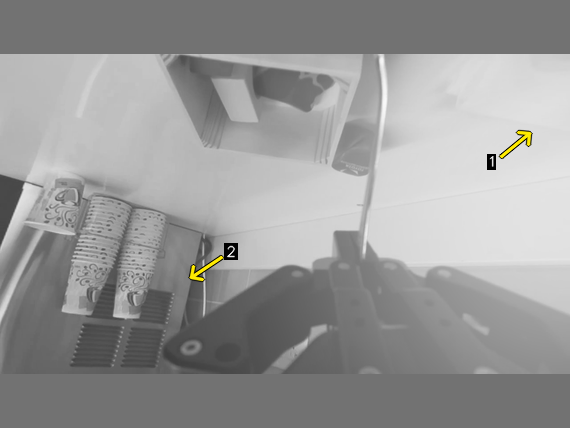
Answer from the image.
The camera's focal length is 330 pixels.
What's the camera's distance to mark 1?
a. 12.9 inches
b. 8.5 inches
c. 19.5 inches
a
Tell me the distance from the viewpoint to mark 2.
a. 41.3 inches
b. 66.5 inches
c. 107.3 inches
a
